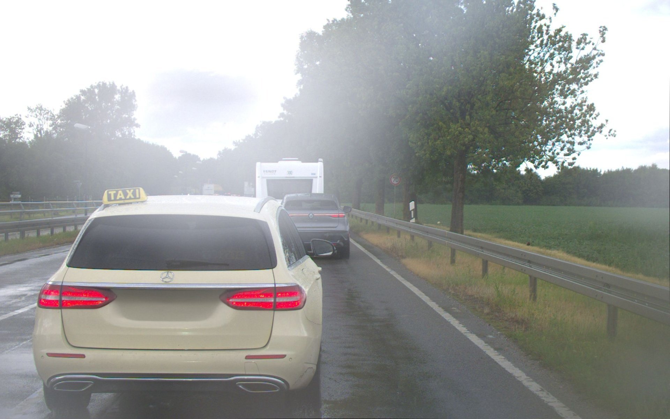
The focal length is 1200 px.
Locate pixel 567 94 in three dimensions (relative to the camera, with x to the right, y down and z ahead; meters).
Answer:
(8.95, -4.21, 45.64)

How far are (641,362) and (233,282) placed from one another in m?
4.82

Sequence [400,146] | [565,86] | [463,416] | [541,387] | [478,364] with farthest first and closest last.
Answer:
1. [400,146]
2. [565,86]
3. [478,364]
4. [541,387]
5. [463,416]

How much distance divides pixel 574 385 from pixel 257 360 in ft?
11.1

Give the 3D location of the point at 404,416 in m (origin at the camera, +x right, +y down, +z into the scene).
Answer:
(0.49, 1.42, 8.11)

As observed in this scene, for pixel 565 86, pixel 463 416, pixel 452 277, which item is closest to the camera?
pixel 463 416

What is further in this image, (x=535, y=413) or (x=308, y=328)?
(x=535, y=413)

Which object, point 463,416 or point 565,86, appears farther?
point 565,86

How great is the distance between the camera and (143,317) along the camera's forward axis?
7027mm

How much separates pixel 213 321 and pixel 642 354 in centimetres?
520

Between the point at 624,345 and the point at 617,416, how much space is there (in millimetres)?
3224

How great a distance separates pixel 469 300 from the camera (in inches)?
654

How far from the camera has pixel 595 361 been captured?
1027cm

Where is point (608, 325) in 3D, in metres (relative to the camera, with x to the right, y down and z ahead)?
(3.08, 1.34, 13.37)

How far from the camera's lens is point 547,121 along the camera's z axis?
46.7 meters

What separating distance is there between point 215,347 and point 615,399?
10.3 feet

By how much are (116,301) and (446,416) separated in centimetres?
249

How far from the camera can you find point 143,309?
7.04 m

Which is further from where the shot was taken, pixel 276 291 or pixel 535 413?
pixel 535 413

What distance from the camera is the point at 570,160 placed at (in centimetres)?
4594

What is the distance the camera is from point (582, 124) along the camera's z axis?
144 ft

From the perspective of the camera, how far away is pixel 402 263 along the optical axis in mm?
25504

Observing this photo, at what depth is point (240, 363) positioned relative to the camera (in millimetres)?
6952
